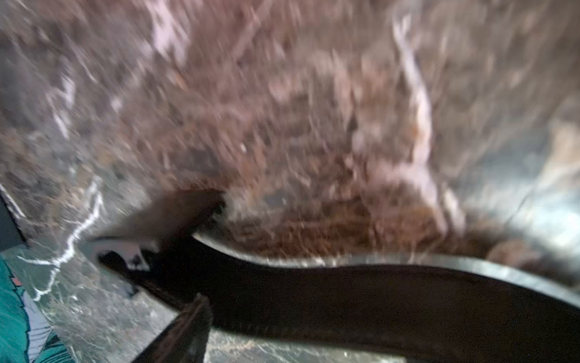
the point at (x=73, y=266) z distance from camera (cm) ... 24.0
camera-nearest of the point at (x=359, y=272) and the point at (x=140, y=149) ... point at (x=359, y=272)
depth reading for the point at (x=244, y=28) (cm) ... 9.3
